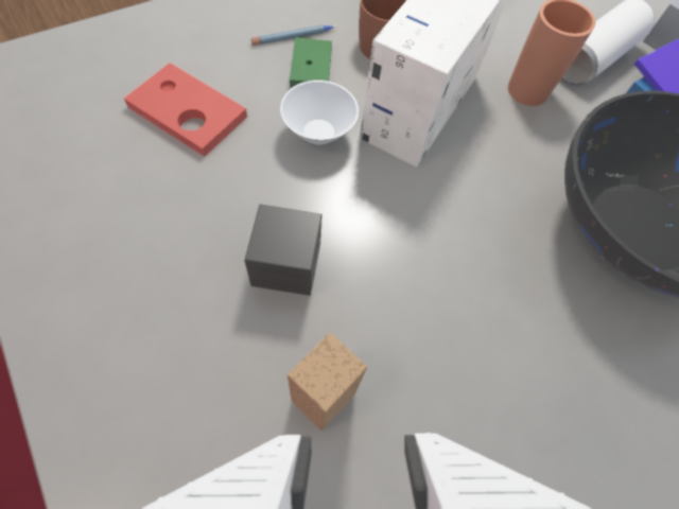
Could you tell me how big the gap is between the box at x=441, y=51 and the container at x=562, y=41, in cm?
Approx. 4 cm.
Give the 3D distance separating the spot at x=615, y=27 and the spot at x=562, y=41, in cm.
Approx. 14 cm.
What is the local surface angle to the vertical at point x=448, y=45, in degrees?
Approx. 90 deg.
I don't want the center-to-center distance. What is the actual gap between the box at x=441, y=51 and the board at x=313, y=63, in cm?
Approx. 7 cm.
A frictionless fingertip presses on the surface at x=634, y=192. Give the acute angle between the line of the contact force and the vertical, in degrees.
Approx. 0 deg.
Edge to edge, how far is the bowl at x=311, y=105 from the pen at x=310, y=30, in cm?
Approx. 12 cm.
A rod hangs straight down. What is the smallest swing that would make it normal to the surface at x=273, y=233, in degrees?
Approx. 0 deg.
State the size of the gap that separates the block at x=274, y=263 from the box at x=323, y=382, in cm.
Approx. 7 cm.
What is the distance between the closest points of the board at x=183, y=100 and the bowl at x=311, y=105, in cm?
Approx. 5 cm.
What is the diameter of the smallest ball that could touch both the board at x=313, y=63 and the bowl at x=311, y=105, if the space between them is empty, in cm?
Approx. 4 cm.
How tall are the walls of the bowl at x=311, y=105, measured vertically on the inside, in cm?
Approx. 3 cm.
